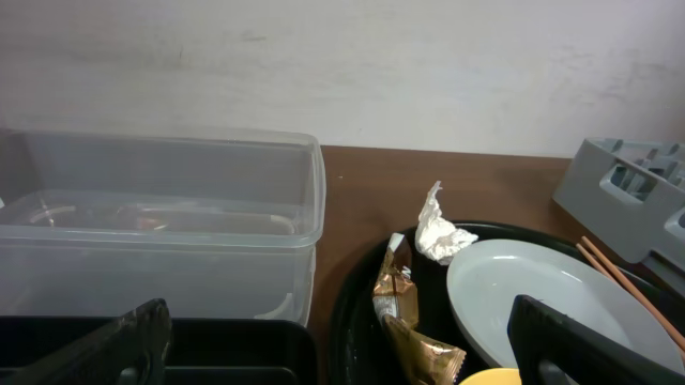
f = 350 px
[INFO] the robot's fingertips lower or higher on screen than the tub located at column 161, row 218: lower
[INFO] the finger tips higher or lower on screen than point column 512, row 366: higher
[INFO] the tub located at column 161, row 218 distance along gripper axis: 267 millimeters
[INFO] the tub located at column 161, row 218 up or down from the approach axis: down
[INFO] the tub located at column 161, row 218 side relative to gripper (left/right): left
